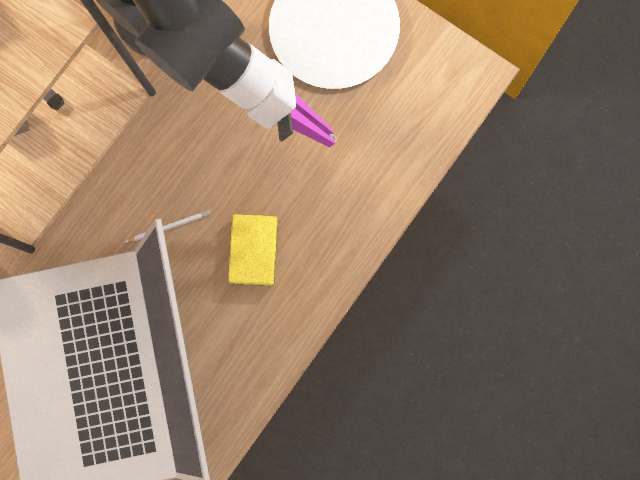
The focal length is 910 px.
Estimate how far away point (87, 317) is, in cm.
140.1
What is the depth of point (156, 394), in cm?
138.3
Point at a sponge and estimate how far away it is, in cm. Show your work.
Location: (253, 250)
Endpoints: (251, 284), (255, 215)
Size in pixels = sqrt((255 - 251)^2 + (284 - 215)^2) = 69 px
True size: about 10.6 cm
Depth = focal length * true size / size in pixels = 910 * 10.6 / 69 = 139.8 cm
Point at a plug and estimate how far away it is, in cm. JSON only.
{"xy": [54, 100], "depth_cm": 143.4}
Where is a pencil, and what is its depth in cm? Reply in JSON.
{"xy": [175, 224], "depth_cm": 142.2}
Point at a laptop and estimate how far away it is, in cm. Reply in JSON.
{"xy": [100, 370], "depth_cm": 138.9}
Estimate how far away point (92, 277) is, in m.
1.41
